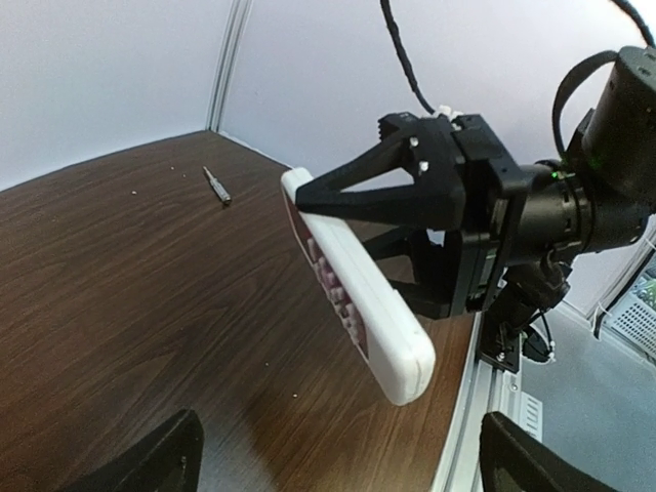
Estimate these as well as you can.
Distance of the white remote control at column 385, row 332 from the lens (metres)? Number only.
0.120
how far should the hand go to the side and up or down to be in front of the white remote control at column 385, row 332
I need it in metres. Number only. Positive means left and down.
-0.016, -0.012
